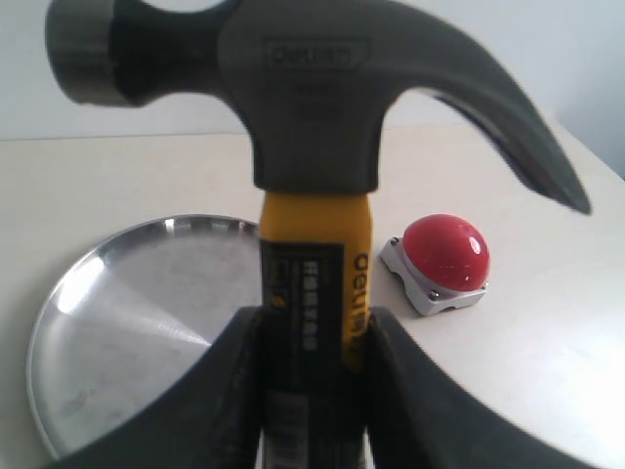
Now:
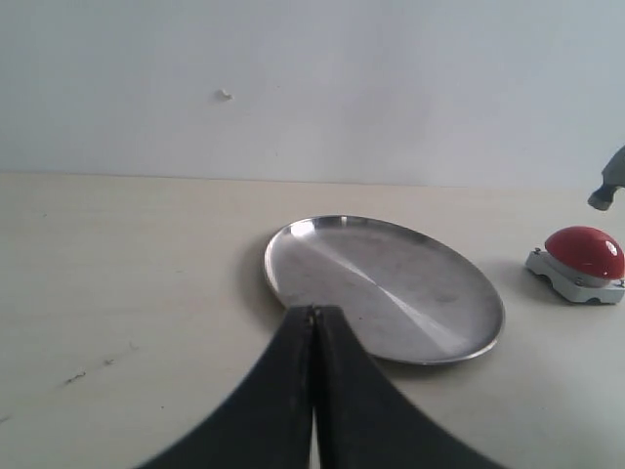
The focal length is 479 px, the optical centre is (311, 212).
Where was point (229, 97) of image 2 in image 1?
out of view
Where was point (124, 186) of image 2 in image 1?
out of view
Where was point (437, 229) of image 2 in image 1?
hidden
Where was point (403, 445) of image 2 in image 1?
on the gripper
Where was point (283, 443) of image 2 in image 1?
on the gripper
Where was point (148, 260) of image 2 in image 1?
out of view
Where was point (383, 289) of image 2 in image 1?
hidden
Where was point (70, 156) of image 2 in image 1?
out of view
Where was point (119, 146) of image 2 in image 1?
out of view
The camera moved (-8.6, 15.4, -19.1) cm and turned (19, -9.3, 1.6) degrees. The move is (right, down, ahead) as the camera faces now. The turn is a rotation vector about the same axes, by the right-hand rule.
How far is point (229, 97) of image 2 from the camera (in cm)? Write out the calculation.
Match in image 1: out of view, so can't triangulate
Estimated depth ~ 64.7 cm
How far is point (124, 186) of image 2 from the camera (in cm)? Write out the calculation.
Match in image 1: out of view, so can't triangulate
Estimated depth ~ 63.1 cm
